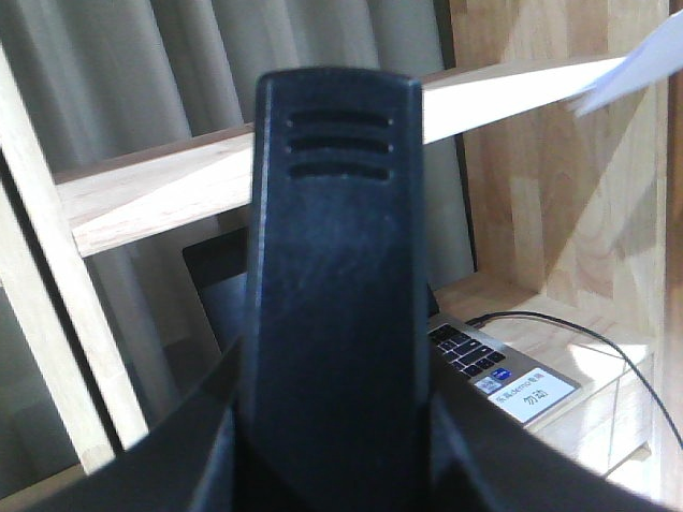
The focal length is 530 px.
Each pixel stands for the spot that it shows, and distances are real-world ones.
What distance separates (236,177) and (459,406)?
10.80 inches

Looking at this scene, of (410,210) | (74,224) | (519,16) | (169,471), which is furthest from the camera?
(519,16)

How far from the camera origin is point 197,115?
0.681 m

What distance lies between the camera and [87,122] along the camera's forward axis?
633 mm

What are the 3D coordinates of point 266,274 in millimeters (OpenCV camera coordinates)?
(-13, 3, 91)

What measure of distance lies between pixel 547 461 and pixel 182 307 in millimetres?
687

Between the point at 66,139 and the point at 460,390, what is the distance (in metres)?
0.652

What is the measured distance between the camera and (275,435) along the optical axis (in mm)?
89

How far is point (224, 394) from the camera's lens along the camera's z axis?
0.314ft

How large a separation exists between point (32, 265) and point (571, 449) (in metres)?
0.567

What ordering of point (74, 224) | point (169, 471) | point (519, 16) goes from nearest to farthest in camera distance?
point (169, 471) < point (74, 224) < point (519, 16)

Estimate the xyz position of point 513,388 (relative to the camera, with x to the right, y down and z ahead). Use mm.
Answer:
(188, 144, 599)

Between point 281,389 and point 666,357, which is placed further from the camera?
point 666,357

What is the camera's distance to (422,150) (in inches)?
3.73

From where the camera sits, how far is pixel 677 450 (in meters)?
0.707

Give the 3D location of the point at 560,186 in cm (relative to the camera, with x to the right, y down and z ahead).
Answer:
(28.1, -9.0, 69.5)

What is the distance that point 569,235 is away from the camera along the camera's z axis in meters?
0.712

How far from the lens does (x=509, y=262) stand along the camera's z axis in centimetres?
83.0

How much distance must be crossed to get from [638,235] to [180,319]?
0.575 meters

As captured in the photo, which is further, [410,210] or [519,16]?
[519,16]

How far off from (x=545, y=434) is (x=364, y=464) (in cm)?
54.2

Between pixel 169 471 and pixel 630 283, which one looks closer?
pixel 169 471

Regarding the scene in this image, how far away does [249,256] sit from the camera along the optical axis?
0.312 feet
